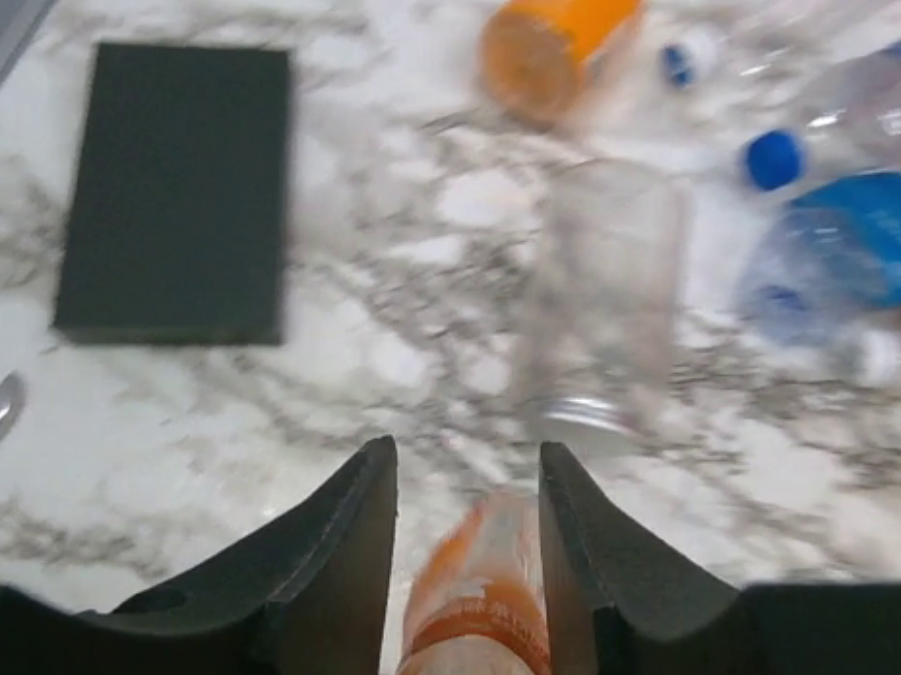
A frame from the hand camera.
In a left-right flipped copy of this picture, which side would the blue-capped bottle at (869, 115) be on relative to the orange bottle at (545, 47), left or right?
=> Left
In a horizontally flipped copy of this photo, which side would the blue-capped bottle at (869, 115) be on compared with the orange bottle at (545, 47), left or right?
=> Left
